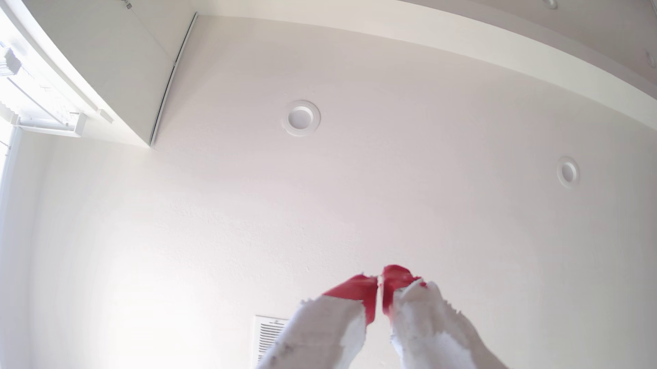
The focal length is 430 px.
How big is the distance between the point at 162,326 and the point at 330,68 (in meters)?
0.727

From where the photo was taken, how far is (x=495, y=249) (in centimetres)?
92.9

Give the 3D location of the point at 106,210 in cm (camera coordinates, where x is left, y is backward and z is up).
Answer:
(57.4, -86.7, -4.2)

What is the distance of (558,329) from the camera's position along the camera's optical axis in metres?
0.904

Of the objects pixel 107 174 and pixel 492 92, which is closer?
pixel 107 174

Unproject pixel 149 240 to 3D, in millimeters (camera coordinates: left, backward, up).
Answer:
(444, -864, -108)

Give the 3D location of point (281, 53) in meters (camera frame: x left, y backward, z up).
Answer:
(0.157, -0.983, 0.346)

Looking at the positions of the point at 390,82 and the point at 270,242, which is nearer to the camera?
the point at 270,242

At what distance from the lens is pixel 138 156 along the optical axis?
0.899 meters

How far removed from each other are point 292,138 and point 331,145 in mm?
87

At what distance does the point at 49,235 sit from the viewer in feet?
2.743

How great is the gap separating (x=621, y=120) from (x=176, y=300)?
138.9cm

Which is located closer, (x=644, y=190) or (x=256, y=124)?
(x=256, y=124)

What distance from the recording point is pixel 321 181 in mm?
924

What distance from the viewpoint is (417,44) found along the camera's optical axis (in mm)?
1039

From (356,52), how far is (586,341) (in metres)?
0.999

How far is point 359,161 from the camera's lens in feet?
3.090

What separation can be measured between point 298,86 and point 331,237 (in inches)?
14.30

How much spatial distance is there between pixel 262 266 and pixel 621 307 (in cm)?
102.0

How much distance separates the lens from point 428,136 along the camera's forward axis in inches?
38.28

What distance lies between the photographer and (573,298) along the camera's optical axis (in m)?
0.927
